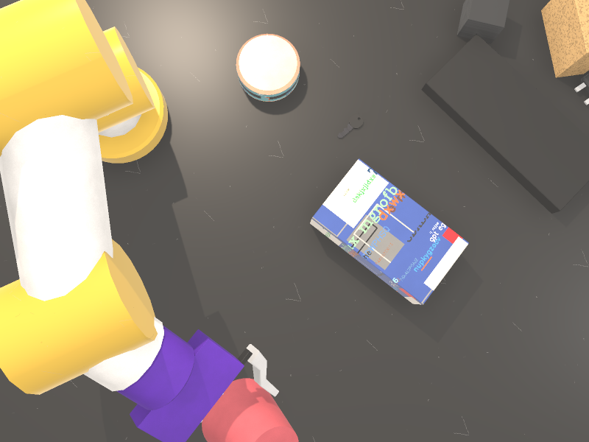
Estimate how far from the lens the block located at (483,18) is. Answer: 0.736 m.
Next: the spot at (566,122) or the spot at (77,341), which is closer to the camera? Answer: The spot at (77,341).
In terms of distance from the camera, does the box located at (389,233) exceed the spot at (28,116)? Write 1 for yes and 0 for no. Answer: 1
